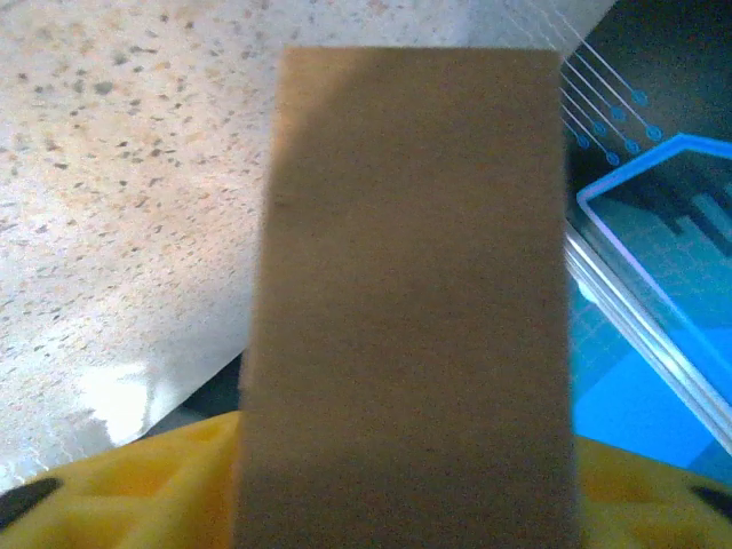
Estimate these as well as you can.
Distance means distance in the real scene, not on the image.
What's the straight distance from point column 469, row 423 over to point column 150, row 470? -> 0.052 meters
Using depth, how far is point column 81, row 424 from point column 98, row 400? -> 0.039 meters
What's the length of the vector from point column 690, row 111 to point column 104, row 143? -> 0.513 meters
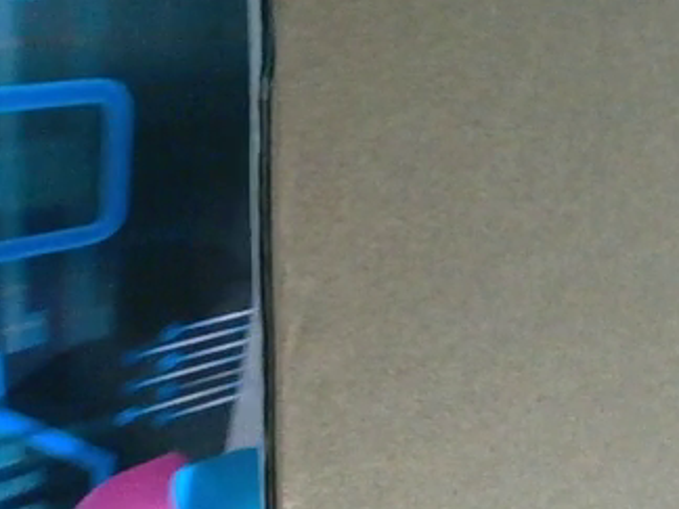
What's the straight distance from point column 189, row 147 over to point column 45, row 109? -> 0.122 meters
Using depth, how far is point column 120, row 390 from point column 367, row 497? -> 0.653 meters
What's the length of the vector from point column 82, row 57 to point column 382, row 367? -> 0.485 meters
